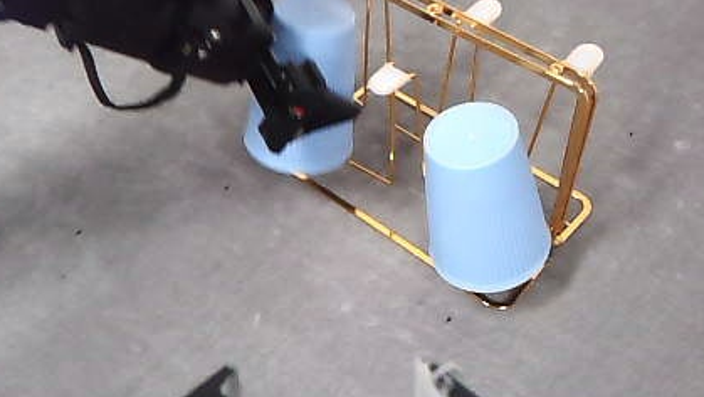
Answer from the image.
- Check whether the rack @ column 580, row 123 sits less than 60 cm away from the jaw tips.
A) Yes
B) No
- A) Yes
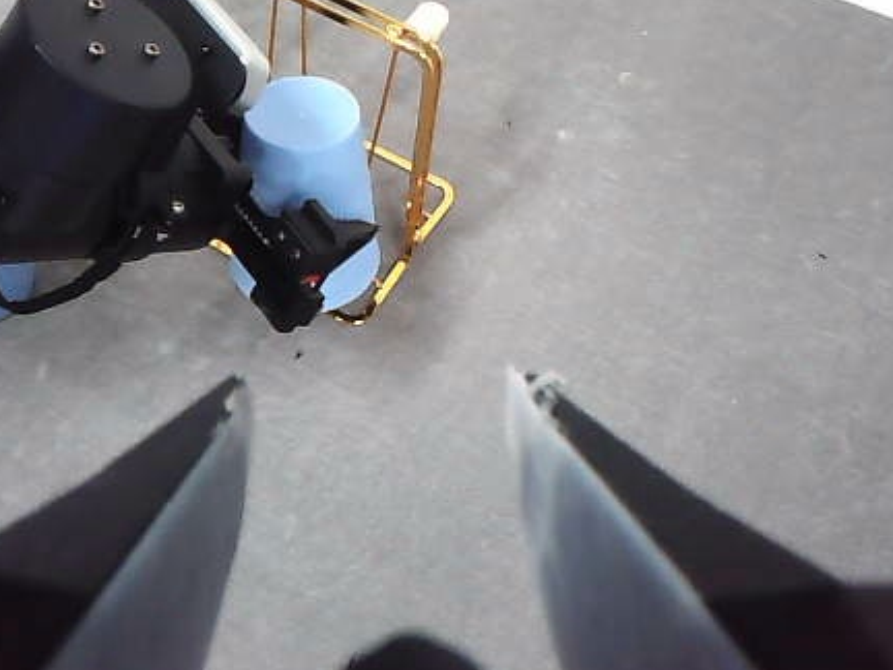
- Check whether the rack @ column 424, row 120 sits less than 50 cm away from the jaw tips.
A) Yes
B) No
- A) Yes
